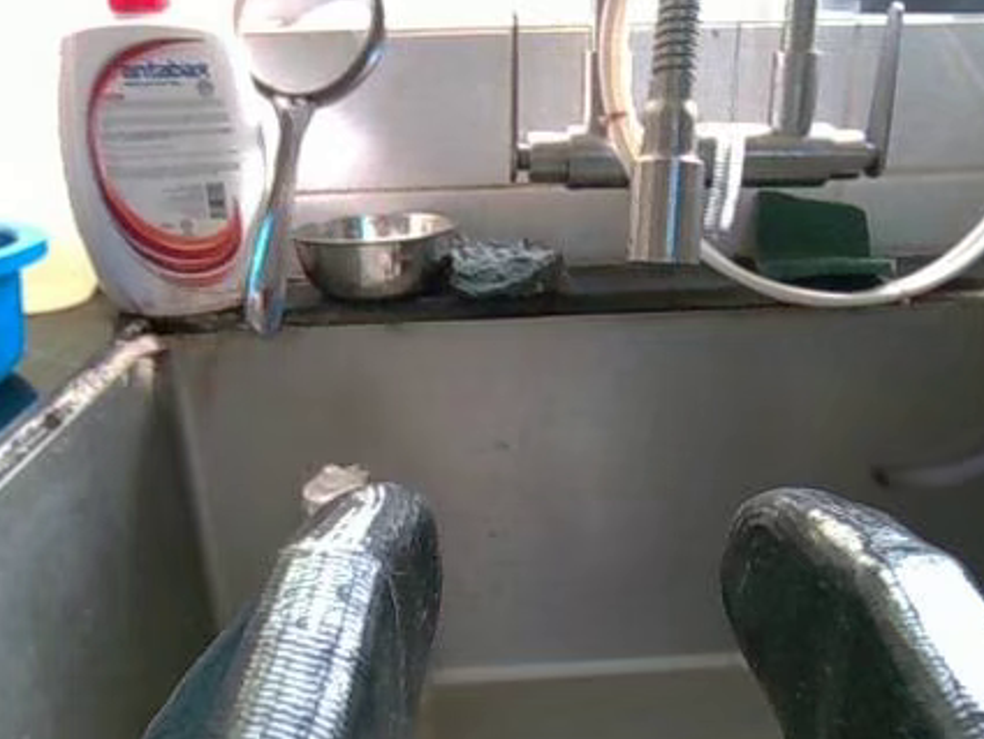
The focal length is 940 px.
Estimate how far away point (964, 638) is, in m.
0.06
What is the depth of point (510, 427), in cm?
48.8
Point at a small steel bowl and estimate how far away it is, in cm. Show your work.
Pixel: (357, 255)
Endpoints: (301, 262), (449, 253)
Span in pixels = sqrt((449 - 301)**2 + (262 - 253)**2) = 148 px
Physical span ~ 7.3 cm
Depth = focal length * physical span / span in pixels = 940 * 7.3 / 148 = 46.4 cm
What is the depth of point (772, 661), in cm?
9.5
